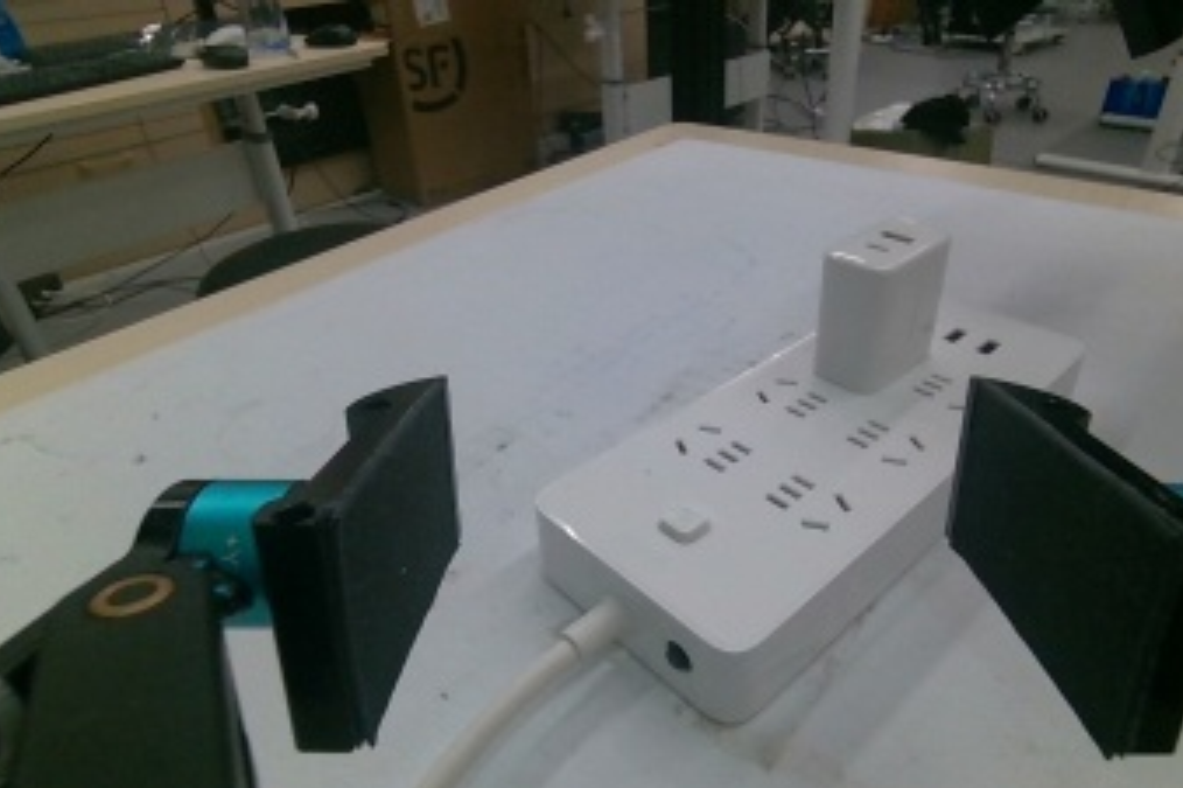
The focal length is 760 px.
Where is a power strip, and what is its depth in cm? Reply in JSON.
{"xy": [757, 513], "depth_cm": 22.5}
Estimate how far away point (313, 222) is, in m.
2.385
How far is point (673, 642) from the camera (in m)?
0.201
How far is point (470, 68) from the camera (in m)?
2.493
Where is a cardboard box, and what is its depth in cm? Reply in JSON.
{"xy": [442, 96], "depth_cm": 245.3}
